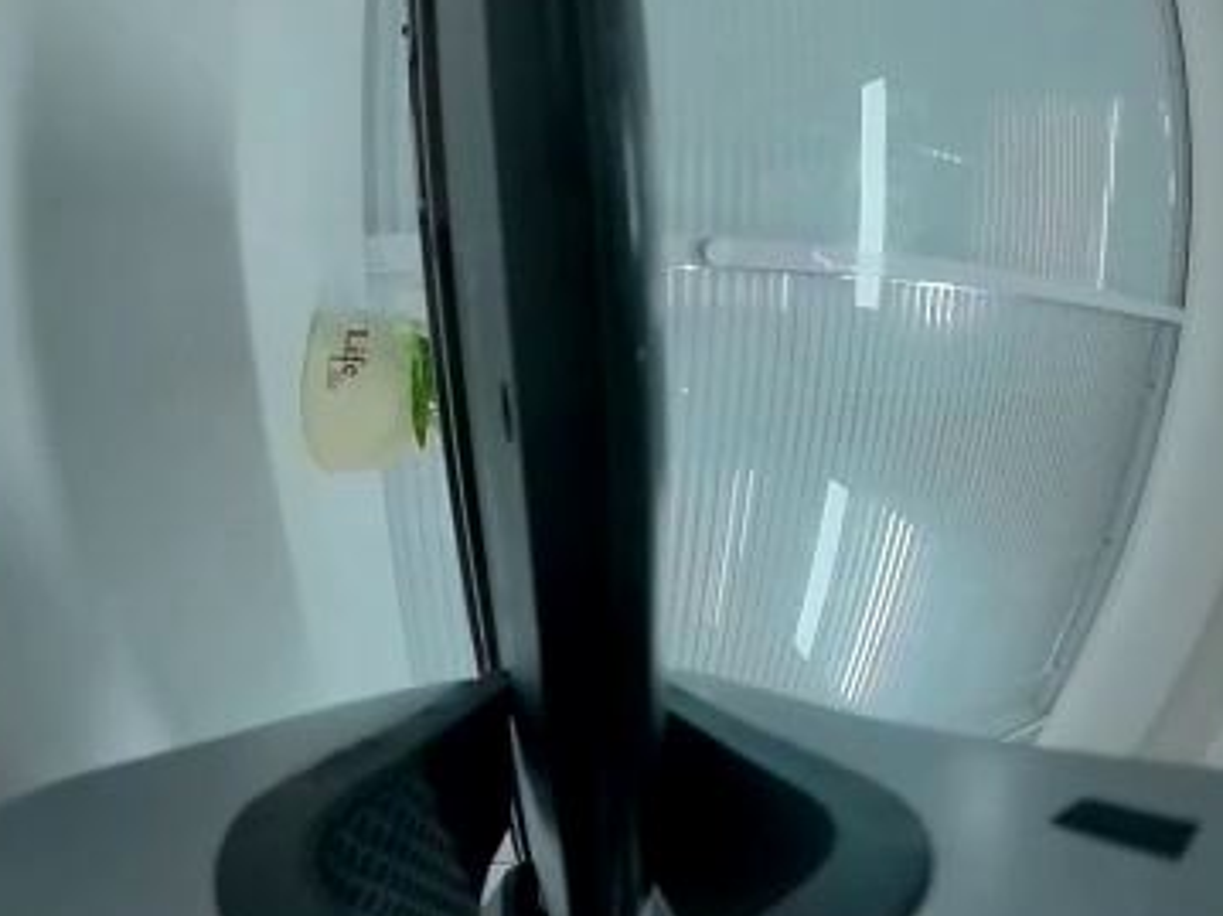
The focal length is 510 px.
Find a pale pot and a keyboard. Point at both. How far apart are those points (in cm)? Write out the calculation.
Pale pot: at (355, 386), depth ≈ 34.5 cm
Keyboard: at (543, 226), depth ≈ 6.0 cm
Difference in the image plane ≈ 13.7 cm
Depth difference = 34.5 − 6.0 = 28.5 cm
Total distance = √(difference in the image plane² + depth difference²) = √(13.7² + 28.5²) = 31.6 cm
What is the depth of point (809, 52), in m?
0.49
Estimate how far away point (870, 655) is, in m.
0.77
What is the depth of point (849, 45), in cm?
48.7
